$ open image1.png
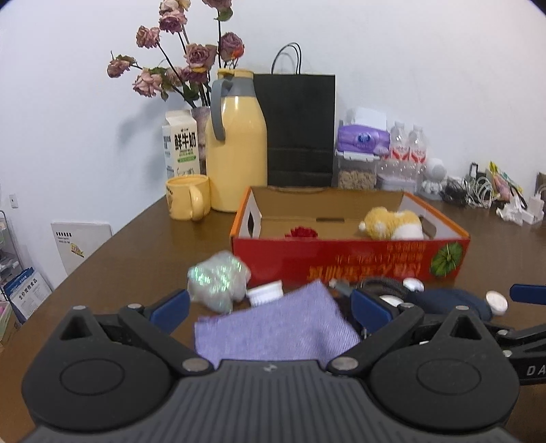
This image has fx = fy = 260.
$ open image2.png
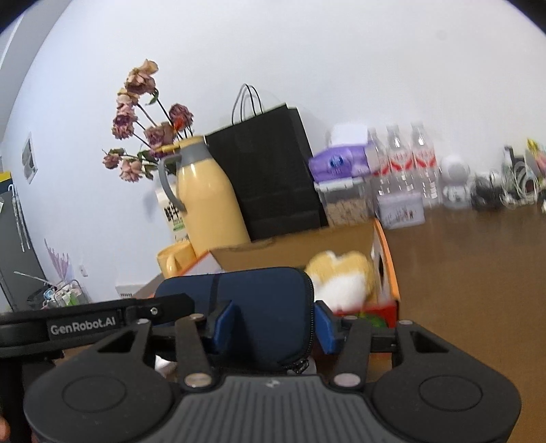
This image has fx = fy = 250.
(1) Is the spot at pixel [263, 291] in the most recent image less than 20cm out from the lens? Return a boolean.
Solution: true
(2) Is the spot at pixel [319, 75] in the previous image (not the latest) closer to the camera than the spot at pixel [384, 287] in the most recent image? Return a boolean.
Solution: false
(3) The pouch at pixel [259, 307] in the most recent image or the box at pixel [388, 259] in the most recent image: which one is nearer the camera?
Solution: the pouch
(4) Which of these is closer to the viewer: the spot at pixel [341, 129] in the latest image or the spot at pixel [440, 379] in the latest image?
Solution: the spot at pixel [440, 379] in the latest image
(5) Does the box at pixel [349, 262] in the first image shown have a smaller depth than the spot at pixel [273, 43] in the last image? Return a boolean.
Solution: true
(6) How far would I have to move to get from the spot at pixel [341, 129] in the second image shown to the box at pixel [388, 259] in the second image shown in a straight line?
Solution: 41.8cm
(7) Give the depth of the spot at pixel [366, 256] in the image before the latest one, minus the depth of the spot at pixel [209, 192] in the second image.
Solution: -24.6cm
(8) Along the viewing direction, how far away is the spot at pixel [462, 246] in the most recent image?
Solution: 34.9cm
